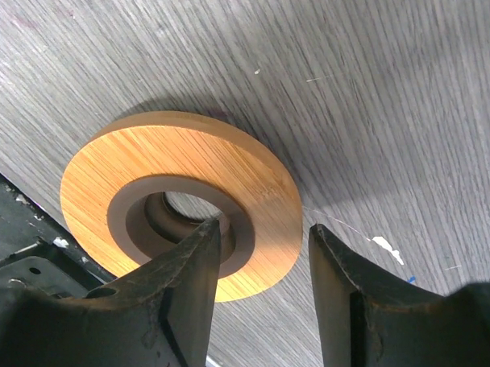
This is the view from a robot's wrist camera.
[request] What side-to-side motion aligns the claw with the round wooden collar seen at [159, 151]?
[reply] I'd say 3.6 centimetres left.
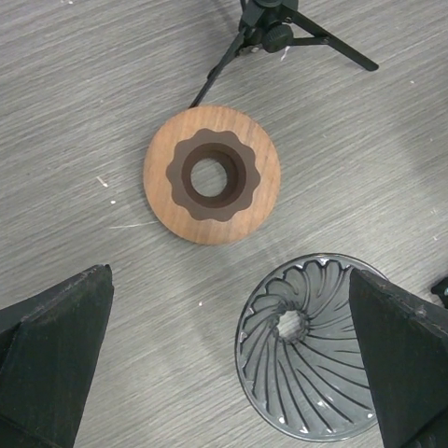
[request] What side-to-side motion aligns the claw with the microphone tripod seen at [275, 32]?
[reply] I'd say 2.9 centimetres right.
